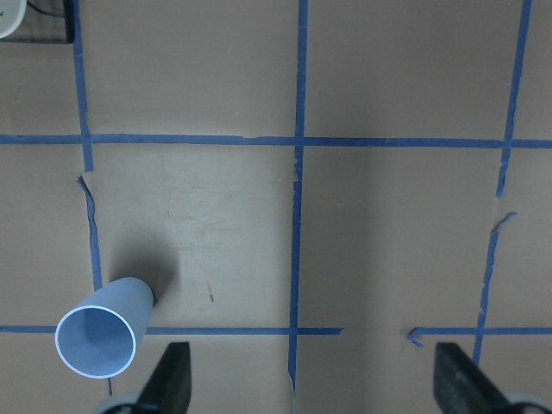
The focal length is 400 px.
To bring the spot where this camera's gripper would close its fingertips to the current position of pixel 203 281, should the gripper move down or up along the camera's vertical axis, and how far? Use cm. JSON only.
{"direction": "down", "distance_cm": 3.5}

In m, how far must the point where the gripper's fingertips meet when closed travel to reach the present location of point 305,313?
0.35

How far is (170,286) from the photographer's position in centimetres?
49.5

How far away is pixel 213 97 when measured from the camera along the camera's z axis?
0.45 m

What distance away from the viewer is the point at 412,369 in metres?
0.53

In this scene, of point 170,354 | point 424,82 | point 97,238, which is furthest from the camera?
point 97,238

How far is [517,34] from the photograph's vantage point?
0.44 metres

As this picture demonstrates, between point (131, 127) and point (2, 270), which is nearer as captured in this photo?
point (131, 127)

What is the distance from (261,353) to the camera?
51.7 centimetres

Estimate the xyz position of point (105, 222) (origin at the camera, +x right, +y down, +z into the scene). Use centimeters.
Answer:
(-20.7, 2.0, 47.5)

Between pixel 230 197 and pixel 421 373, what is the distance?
13.45 inches

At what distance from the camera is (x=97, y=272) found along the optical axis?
489 mm

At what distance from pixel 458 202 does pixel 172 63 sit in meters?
0.37

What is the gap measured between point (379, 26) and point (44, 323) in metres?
0.54

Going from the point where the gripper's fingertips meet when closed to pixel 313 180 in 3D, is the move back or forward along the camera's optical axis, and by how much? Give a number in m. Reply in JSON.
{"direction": "forward", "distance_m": 0.308}

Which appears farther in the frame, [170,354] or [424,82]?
[424,82]

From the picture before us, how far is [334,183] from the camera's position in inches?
18.48

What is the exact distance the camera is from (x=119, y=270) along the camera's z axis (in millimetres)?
489

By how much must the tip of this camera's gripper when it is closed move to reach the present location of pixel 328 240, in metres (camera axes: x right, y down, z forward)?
(0.047, -0.017, 0.324)

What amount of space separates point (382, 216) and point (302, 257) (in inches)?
4.29

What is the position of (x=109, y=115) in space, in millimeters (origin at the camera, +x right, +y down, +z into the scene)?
(-190, -102, 447)

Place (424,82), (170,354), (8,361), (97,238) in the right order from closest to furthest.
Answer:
(170,354)
(424,82)
(97,238)
(8,361)

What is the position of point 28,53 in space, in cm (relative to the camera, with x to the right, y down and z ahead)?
(-27.3, -16.5, 43.0)

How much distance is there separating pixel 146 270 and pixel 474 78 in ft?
1.46

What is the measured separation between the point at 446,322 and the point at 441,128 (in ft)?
0.81

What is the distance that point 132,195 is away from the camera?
468 mm

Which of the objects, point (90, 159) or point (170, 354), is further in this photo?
point (90, 159)
